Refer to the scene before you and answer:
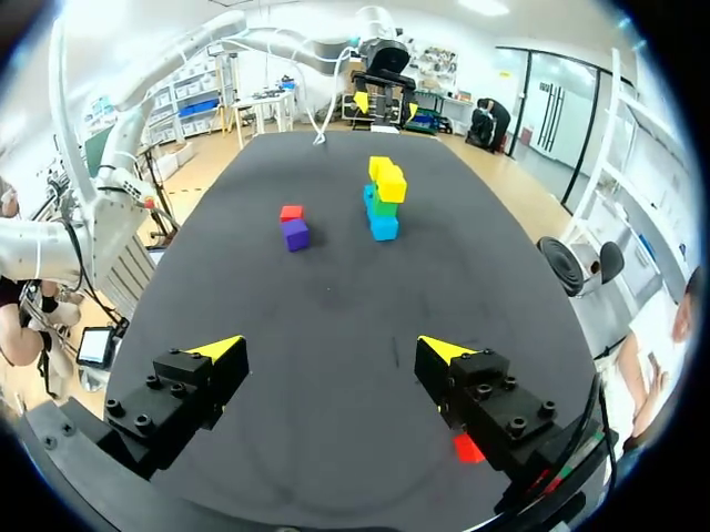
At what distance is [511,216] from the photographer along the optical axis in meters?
0.41

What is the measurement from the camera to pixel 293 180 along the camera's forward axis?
18.35 inches

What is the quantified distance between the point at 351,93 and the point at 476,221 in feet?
12.73

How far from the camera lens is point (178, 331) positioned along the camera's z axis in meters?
0.22

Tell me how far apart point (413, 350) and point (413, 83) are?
485 mm

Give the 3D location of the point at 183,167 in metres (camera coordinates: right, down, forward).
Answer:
(-2.063, -1.189, 2.445)

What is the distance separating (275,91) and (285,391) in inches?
114.96

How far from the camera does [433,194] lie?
0.44 m

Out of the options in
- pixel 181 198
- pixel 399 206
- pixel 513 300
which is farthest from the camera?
pixel 181 198

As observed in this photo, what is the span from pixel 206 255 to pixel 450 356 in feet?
1.10

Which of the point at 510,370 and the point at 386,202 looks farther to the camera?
the point at 386,202

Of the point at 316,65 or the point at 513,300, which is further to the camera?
the point at 316,65

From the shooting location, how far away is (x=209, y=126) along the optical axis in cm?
348.7

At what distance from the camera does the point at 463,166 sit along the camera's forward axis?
57.8cm

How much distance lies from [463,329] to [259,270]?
0.26 metres

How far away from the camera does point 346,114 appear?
3414mm

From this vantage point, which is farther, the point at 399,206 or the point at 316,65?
the point at 316,65

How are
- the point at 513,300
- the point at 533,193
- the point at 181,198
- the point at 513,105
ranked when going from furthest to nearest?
the point at 513,105
the point at 533,193
the point at 181,198
the point at 513,300

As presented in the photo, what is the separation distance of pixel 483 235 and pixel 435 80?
4757mm

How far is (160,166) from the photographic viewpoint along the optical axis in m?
2.08

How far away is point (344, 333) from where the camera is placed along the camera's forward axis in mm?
235

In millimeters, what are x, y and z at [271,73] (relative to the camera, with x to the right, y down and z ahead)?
(-1210, -3270, 3088)

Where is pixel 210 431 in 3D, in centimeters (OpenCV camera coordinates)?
(-12.0, 16.2, 14.7)
